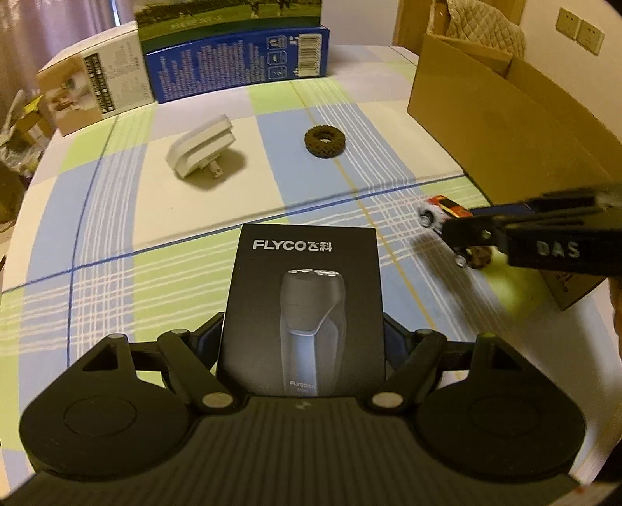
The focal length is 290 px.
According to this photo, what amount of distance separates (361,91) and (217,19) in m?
0.245

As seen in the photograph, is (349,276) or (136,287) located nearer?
(349,276)

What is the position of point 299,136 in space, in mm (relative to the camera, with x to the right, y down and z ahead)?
(-5, -130, 325)

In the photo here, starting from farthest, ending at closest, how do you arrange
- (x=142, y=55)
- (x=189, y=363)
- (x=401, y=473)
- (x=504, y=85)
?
(x=142, y=55) → (x=504, y=85) → (x=189, y=363) → (x=401, y=473)

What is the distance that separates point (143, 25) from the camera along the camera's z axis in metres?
0.265

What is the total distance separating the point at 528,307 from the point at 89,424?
0.306 m

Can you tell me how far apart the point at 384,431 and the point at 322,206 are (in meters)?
0.228

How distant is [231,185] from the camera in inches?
10.91

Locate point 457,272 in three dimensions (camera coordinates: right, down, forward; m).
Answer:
(0.135, 0.022, 0.229)

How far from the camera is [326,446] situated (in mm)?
47

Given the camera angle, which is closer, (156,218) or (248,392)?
(248,392)

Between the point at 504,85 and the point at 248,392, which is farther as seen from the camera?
the point at 504,85

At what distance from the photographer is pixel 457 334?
197 millimetres

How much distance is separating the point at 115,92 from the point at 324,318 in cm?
45.2

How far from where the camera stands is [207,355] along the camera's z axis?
11.3cm

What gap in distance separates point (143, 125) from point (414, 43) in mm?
667

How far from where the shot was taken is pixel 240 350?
12.4cm

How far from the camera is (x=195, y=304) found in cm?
20.8

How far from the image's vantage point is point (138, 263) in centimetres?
22.5

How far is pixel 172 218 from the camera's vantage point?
0.252 meters

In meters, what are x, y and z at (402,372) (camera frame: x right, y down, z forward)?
(0.027, 0.035, 0.072)

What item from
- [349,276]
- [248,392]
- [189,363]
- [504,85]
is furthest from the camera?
[504,85]

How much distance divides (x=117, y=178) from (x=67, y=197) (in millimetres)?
78
